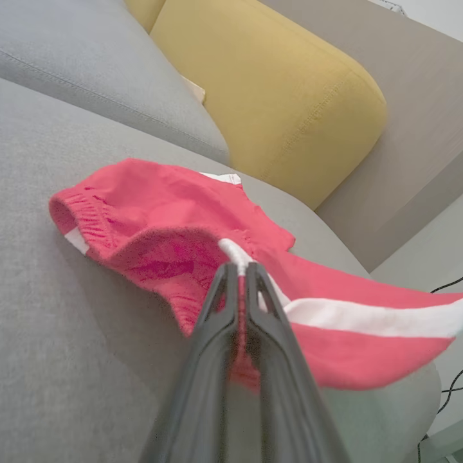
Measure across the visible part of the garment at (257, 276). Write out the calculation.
Actual size ≈ 24.9 cm
Endpoints: (69, 188), (432, 359)
Apparent size = √((432 − 69)² + (359 − 188)²) = 401 px
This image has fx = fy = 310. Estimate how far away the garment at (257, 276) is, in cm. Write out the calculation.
Depth = focal length × actual size ÷ apparent size = 310 × 24.9 ÷ 401 = 19.2 cm
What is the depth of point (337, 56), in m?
0.743
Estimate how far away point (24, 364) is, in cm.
14.7
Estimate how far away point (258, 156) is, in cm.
81.6
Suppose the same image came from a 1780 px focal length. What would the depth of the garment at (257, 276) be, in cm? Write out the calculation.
Depth = focal length × actual size ÷ apparent size = 1780 × 24.9 ÷ 401 = 110.5 cm
